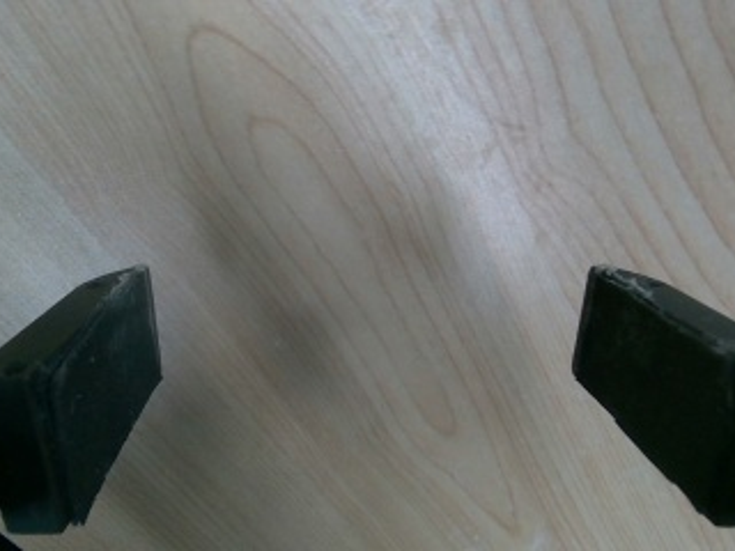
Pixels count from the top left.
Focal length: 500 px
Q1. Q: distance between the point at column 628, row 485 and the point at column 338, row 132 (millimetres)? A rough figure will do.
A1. 143

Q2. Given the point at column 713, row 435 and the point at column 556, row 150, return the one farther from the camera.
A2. point at column 556, row 150

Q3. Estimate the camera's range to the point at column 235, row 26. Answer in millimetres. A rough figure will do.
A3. 103

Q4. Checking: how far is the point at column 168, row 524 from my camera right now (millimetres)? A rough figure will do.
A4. 143

